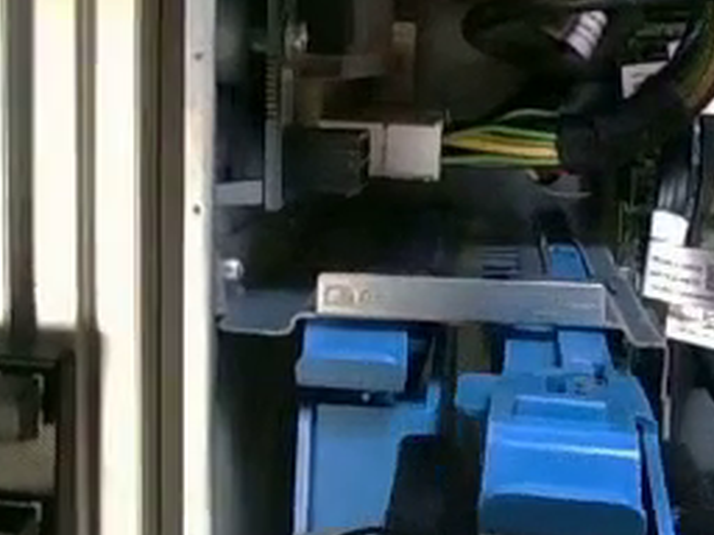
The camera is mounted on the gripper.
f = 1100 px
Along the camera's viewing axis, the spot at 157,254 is 33.9 centimeters out.
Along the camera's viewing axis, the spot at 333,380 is 16.9 centimeters out.
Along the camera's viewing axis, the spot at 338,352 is 16.9 centimeters out.
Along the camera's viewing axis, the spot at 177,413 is 34.3 centimeters out.
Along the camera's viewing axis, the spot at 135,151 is 33.3 centimeters out.
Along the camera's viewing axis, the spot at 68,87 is 33.3 centimeters out.
